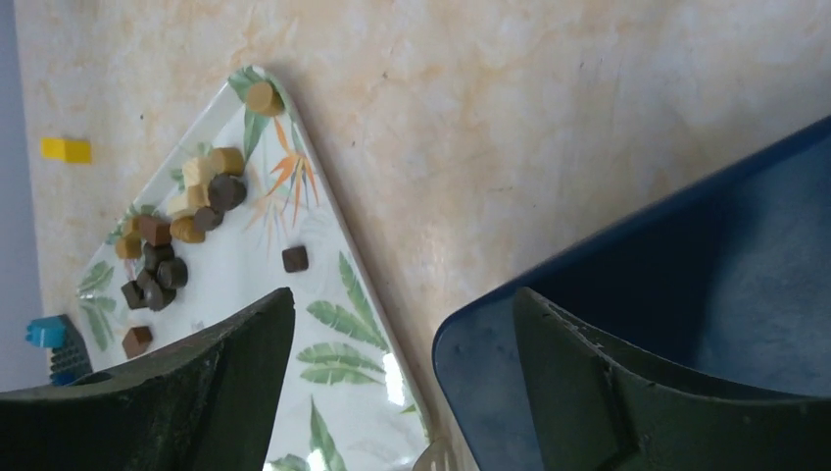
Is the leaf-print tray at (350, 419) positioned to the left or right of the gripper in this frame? left
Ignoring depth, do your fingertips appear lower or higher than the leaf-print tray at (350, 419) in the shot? higher
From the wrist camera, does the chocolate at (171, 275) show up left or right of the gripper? left
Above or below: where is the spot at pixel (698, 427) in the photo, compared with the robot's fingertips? below
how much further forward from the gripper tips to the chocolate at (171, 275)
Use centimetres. 13.6
